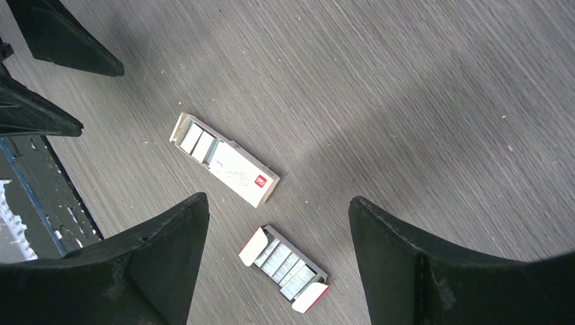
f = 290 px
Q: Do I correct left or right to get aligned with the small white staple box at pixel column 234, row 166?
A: Left.
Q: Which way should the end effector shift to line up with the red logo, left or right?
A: Left.
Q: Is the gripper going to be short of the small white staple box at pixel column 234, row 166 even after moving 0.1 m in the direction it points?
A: No.
